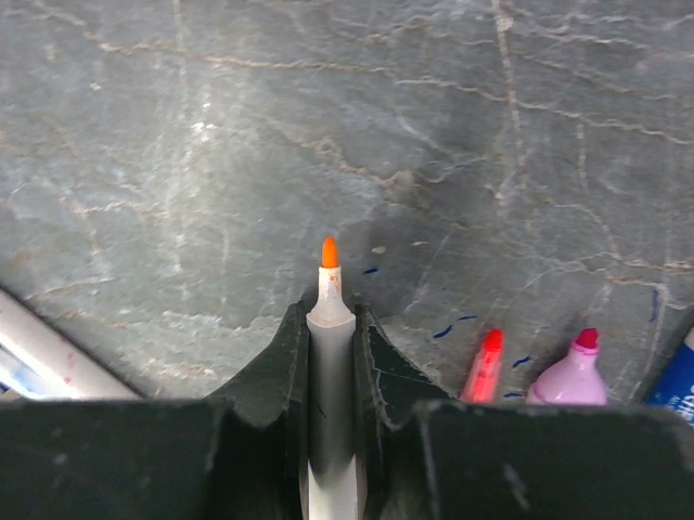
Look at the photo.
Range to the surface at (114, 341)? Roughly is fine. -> 17 cm
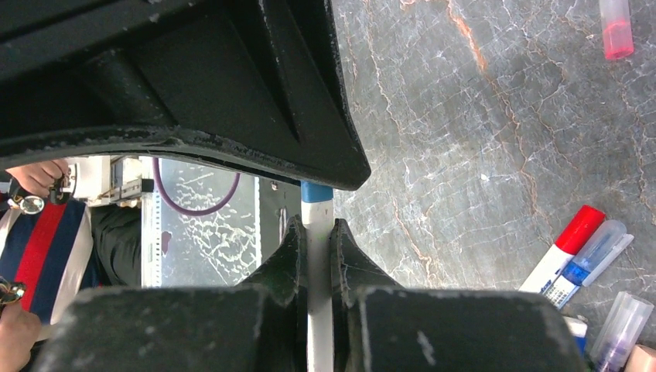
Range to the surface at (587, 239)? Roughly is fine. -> 20 cm
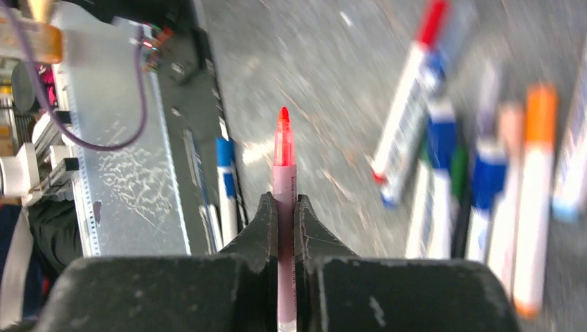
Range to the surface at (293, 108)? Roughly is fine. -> 27 cm
